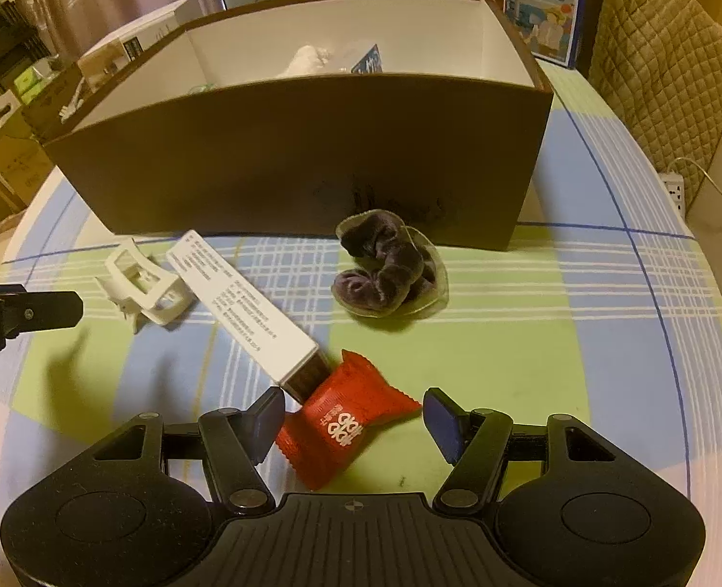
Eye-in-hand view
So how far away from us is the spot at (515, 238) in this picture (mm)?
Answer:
It's roughly 229 mm from the lens.
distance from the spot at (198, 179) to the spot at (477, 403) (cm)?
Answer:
It's about 22 cm.
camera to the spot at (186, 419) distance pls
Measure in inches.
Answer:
Looks like 7 in.
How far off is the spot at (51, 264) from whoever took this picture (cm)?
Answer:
I'd say 28 cm.
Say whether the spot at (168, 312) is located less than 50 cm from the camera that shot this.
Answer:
yes
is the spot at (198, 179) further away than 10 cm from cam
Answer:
yes
